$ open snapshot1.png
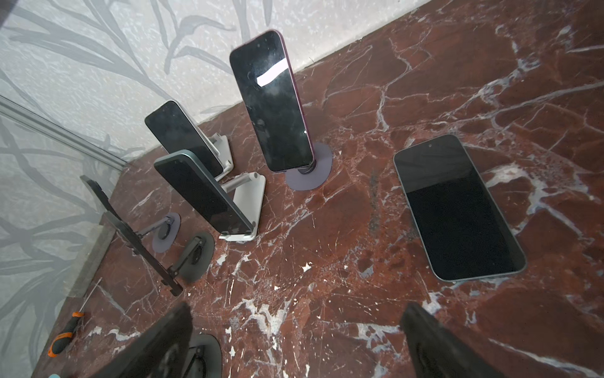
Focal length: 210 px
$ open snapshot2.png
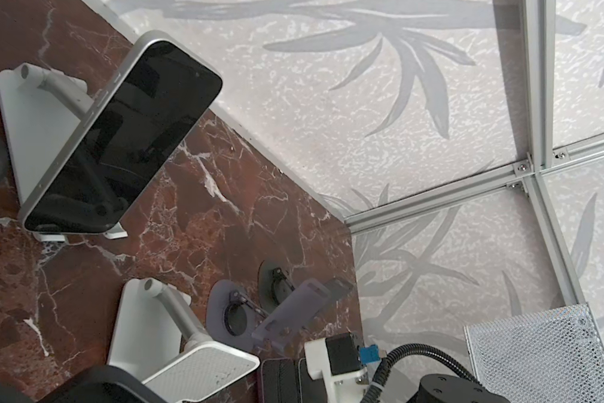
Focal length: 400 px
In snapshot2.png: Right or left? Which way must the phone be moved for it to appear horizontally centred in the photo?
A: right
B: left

A

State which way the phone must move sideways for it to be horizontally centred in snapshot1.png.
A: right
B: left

B

